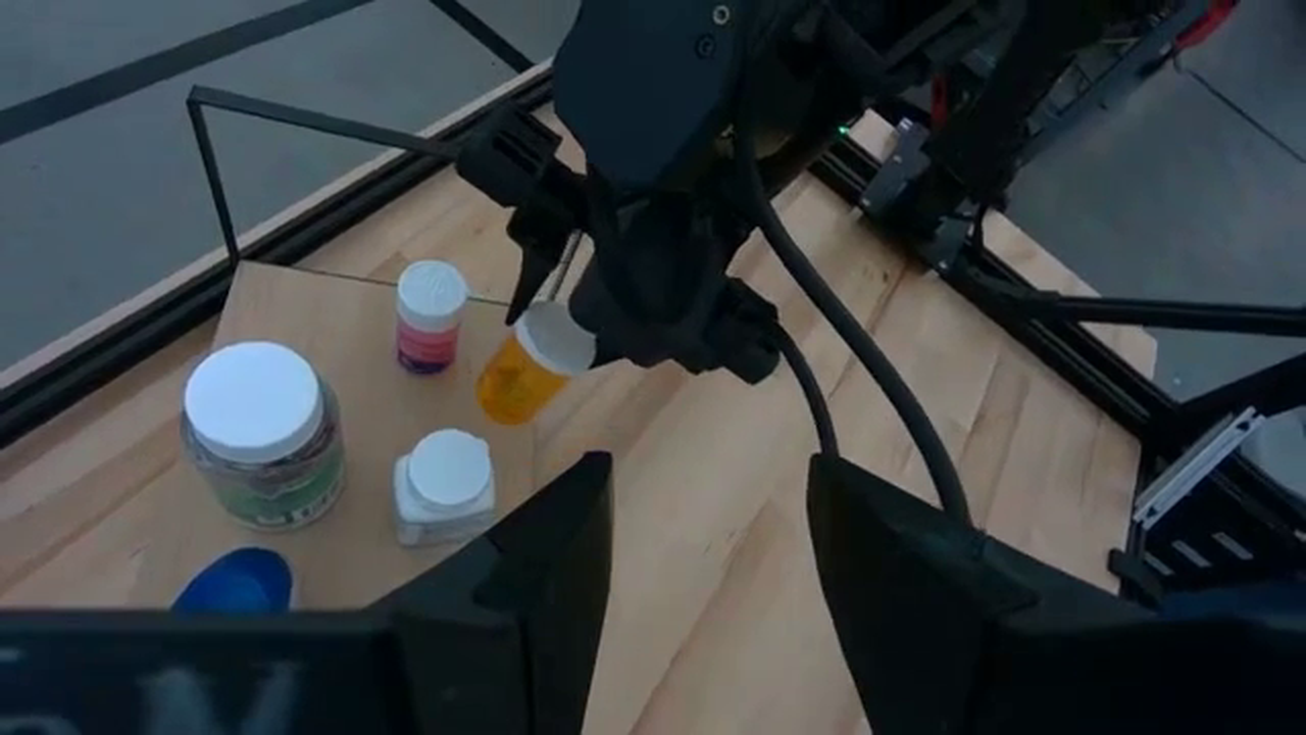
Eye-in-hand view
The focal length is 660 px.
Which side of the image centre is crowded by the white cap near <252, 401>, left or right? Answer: Left
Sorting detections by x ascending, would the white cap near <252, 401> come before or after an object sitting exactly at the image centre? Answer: Before
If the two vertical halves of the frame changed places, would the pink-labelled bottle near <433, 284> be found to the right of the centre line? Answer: Yes
